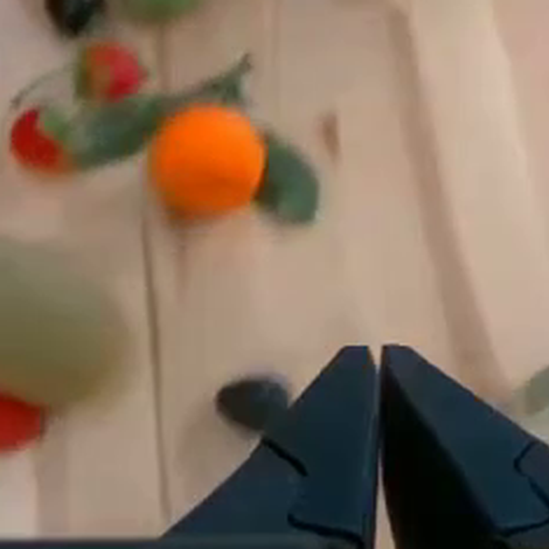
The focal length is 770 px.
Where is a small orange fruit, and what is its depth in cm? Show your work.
Location: (209, 157)
Endpoints: (150, 161), (265, 161)
Span in pixels = 265 - 150 = 115 px
Real span ≈ 4.3 cm
Depth = focal length * real span / span in pixels = 770 * 4.3 / 115 = 28.8 cm
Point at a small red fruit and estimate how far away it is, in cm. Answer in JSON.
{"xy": [1, 424], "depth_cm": 25.8}
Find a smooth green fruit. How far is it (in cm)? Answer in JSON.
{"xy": [15, 321], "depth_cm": 24.8}
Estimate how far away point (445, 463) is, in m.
0.070
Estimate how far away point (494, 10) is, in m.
0.376
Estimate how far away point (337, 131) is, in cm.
33.7
